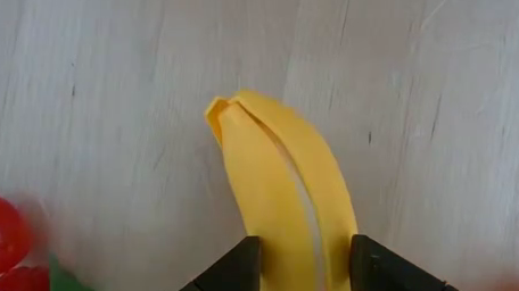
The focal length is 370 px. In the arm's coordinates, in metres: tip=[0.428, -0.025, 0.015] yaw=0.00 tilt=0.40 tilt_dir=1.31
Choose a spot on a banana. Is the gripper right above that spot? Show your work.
Banana: at (282, 168)
Going straight down, the gripper lands at: (295, 254)
Error right in the picture: about -0.006 m
Error up in the picture: about 0.025 m
Picture right, in the arm's axes = (cos(yaw), sin(yaw)) = (cos(0.00), sin(0.00)) = (1.000, 0.000)
Picture up, in the arm's axes = (-sin(yaw), cos(yaw)) = (0.000, 1.000)
Move = error right * picture right + error up * picture up = -0.006 * (1.000, 0.000) + 0.025 * (0.000, 1.000) = (-0.006, 0.025) m
Goal = tip + move = (0.428, -0.025) + (-0.006, 0.025) = (0.422, 0.000) m
Distance to move = sqrt((-0.006)^2 + 0.025^2) = 0.026 m
Lined up (within 0.02 m)? 0.026 >= 0.02, so no
